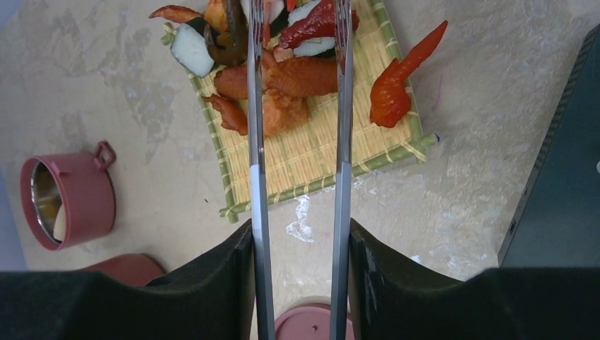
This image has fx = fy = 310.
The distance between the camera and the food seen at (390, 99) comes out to 21.7 cm.
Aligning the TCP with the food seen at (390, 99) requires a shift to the right.
